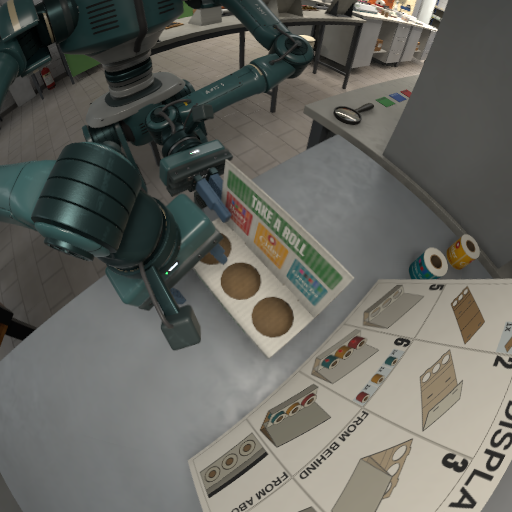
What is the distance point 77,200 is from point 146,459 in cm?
37.3

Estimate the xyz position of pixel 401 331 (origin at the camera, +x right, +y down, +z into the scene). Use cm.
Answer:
(18.1, 9.4, 28.2)

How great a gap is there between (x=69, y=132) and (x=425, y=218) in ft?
9.720

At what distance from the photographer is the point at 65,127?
6.686 ft

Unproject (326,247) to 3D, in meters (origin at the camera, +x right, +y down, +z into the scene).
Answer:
(0.124, -0.015, 0.451)

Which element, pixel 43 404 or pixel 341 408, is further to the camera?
pixel 43 404

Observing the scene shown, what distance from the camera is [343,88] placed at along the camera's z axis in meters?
2.421

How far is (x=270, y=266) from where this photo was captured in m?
0.381

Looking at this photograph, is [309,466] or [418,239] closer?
[309,466]

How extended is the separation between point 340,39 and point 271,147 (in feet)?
6.867

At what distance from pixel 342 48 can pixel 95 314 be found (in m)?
3.581

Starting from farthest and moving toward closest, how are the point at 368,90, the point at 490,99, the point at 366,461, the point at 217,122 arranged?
the point at 217,122
the point at 368,90
the point at 490,99
the point at 366,461

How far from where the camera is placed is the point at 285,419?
0.273 metres

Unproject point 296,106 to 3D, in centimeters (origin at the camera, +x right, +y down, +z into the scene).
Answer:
(37.8, -139.6, 215.5)

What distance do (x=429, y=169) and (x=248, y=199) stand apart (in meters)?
0.458

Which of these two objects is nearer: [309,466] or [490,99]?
[309,466]

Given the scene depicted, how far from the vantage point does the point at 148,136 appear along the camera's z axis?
673 millimetres

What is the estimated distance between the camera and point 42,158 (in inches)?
71.61

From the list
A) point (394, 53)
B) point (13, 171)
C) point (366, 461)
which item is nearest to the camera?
point (13, 171)

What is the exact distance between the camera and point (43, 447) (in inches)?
10.04

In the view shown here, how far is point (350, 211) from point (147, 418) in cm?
50.9

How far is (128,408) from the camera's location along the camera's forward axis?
0.314 metres

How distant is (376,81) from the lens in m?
2.671
